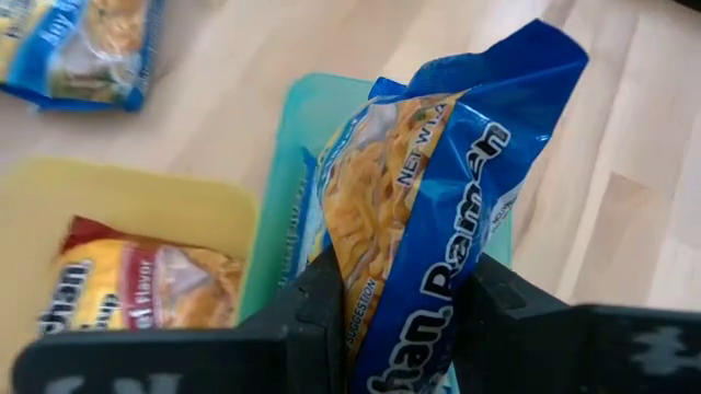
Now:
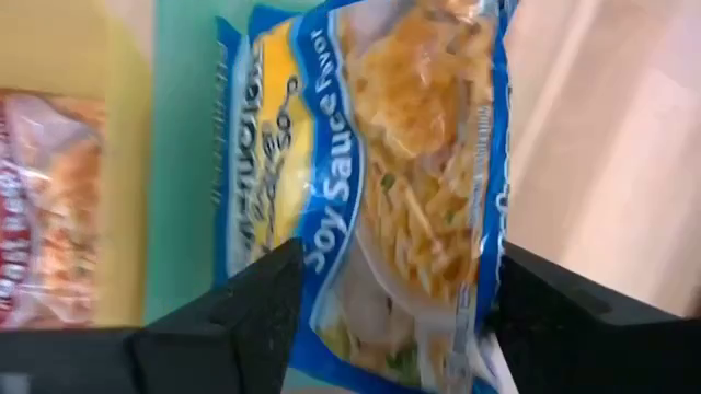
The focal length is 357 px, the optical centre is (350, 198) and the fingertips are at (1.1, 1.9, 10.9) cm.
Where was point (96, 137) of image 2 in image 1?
[216, 283]
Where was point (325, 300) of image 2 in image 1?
out of view
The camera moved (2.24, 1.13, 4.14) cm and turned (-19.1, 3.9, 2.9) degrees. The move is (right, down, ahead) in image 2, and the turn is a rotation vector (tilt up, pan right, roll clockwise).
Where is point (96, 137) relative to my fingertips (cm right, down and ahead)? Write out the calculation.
In image 1: (216, 283)
Lens distortion: small
With the camera's turn undone = (216, 283) rotated by (19.1, -3.9, -2.9) degrees = (193, 170)
Shift in x = 193 − 96 = 97 px
Pixels from centre = 193 − 350 = -157 px
Depth = (focal length × move right − pixels from centre × move ahead) / shift = (357 × 2.24 − (-157) × 4.14) / 97 = (799.68 − (-649.98)) / 97 = 1449.66 / 97 = 14.9 cm
Right of the camera = (x − centre x) × depth / focal length = (96 − 350) × 14.9 / 357 = -10.6 cm
Down from the camera = (y − centre y) × depth / focal length = (137 − 198) × 14.9 / 357 = -2.5 cm
From the fingertips = (right, down, depth) − fingertips = (-10.6, -2.5, 14.9) − (1.1, 1.9, 10.9) = (-11.7, -4.4, 4.0) cm
Between the fingers? no
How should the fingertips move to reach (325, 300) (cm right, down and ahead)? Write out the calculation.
In image 1: out of view, so can't triangulate
Estimated depth ≈ 9.9 cm
Right of the camera = (x − centre x) × depth / focal length = (325 − 350) × 9.9 / 357 = -0.7 cm
Down from the camera = (y − centre y) × depth / focal length = (300 − 198) × 9.9 / 357 = 2.8 cm
From the fingertips = (right, down, depth) − fingertips = (-0.7, 2.8, 9.9) − (1.1, 1.9, 10.9) = (-1.8, 0.9, -1.0) cm
Between the fingers? yes
